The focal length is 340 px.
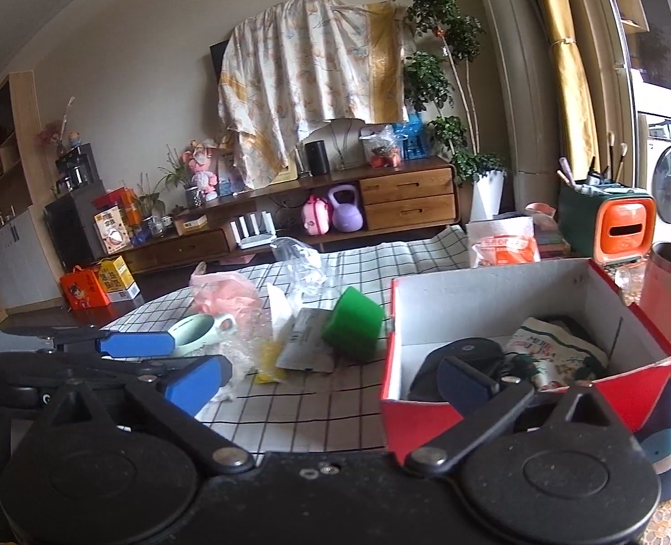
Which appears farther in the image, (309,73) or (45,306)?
(45,306)

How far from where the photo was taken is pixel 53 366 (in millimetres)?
108

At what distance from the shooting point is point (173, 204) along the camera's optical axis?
2.178 m

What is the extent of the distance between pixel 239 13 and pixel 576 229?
2136 mm

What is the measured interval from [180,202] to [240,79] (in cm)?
95.8

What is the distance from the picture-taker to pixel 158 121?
192.6cm

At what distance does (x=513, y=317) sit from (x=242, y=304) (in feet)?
1.339

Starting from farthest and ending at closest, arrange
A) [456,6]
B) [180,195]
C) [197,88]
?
1. [180,195]
2. [197,88]
3. [456,6]

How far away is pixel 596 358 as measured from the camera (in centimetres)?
28.2

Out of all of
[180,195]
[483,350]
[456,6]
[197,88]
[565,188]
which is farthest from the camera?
[180,195]

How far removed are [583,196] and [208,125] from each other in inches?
81.56

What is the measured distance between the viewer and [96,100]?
1857 millimetres

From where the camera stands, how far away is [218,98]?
71.98 inches

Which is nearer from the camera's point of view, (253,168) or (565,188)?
(565,188)

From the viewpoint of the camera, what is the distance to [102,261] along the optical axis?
6.415 feet

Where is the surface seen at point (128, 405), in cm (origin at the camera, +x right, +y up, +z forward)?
(-6.0, -3.8, 7.9)

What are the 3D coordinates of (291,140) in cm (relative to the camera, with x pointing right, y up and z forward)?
(-25.4, 76.0, 183.4)

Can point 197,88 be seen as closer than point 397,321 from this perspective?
No

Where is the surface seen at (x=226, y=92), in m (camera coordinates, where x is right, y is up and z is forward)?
(-0.623, 1.037, 1.672)

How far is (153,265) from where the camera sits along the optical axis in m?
2.058

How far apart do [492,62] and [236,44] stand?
4.839ft

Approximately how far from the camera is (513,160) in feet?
5.314

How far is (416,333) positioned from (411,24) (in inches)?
71.64
